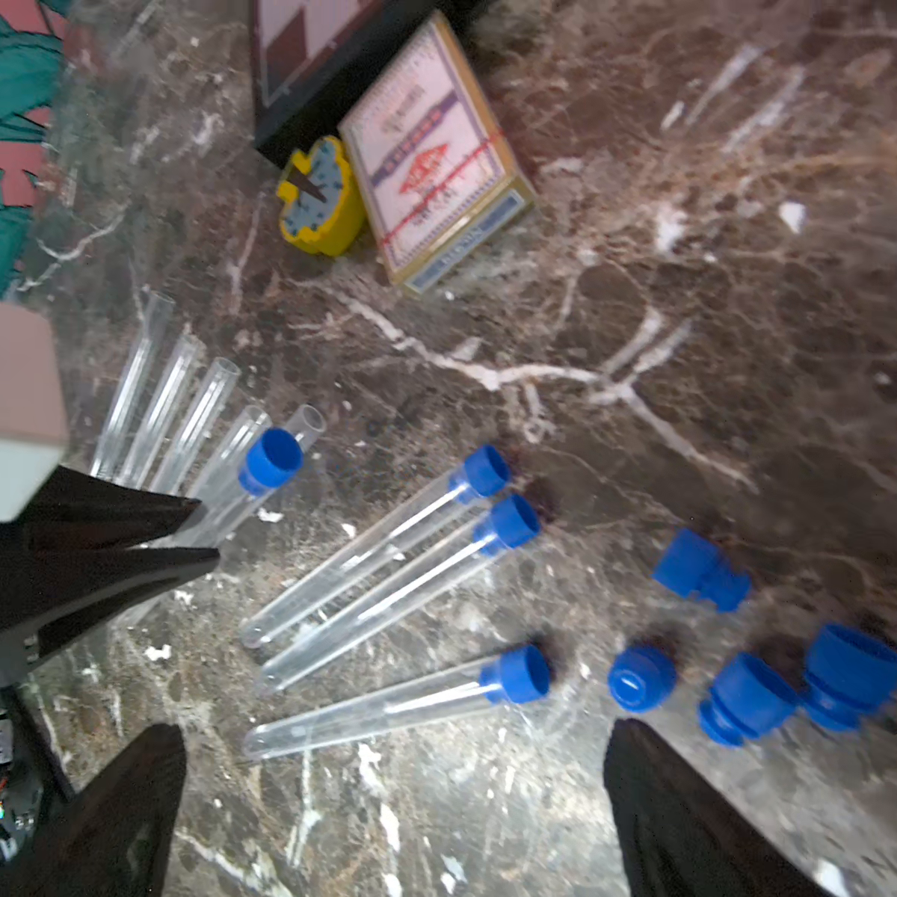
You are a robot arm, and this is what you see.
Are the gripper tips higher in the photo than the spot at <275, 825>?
Yes.
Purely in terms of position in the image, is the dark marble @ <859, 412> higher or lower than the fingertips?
Higher.
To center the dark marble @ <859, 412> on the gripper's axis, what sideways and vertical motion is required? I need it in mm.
Right by 118 millimetres / up by 42 millimetres.
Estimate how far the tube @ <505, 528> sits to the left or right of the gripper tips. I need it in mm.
Right by 38 millimetres.
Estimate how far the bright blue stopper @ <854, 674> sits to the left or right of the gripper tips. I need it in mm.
Right by 104 millimetres.
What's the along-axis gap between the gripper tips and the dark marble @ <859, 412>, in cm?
5.6 centimetres.
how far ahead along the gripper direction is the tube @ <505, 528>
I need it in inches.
3.1 inches.
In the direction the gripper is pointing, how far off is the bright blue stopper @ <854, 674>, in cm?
1.9 centimetres.
